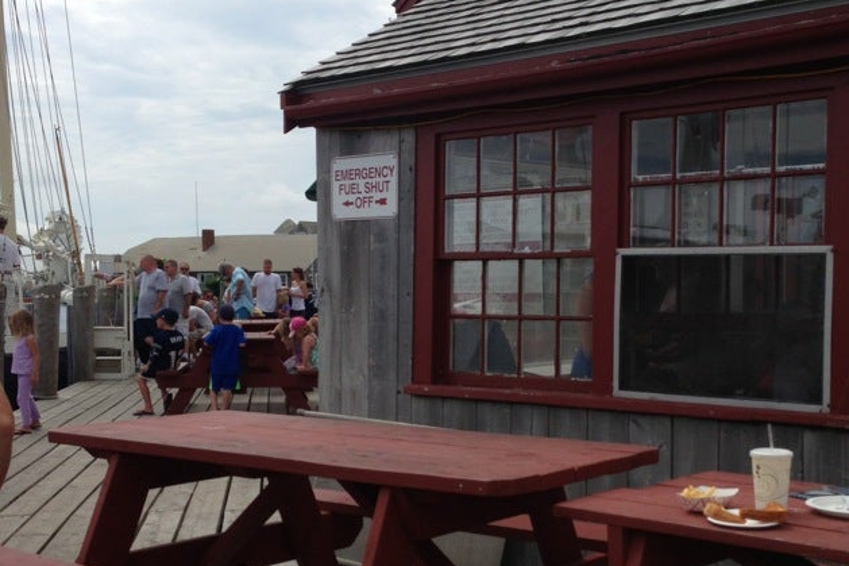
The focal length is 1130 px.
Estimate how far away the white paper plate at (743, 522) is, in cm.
288.9
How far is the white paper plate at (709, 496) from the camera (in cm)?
316.0
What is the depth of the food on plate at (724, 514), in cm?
297.5
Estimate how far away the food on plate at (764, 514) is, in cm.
293.9
